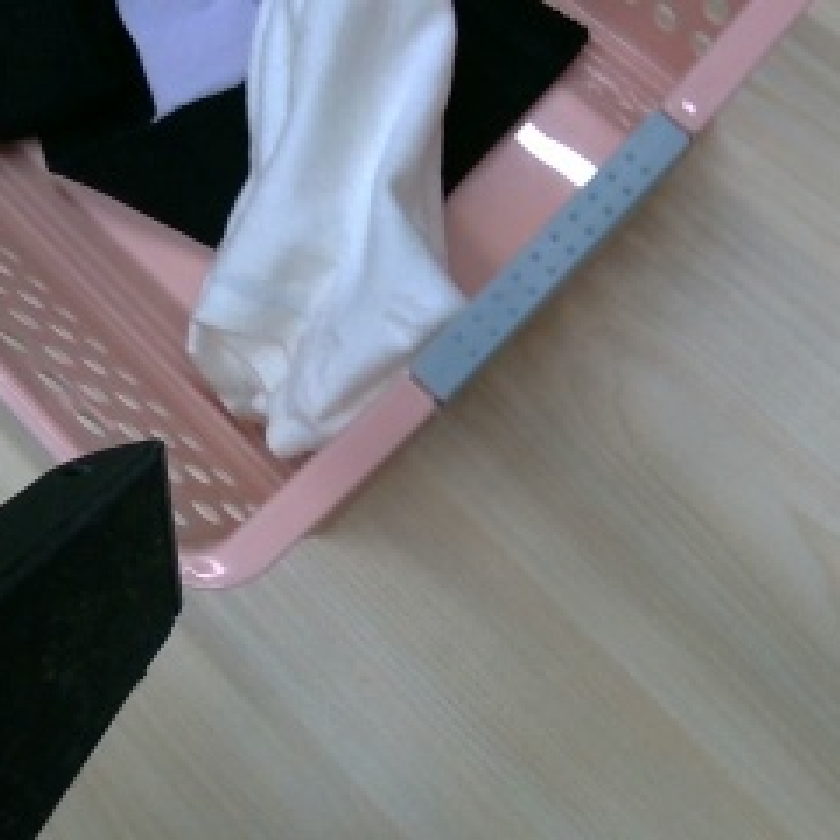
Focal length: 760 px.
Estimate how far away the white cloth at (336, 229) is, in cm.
22.8
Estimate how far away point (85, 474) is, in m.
0.08
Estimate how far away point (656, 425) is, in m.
0.23
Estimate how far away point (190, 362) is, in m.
0.25
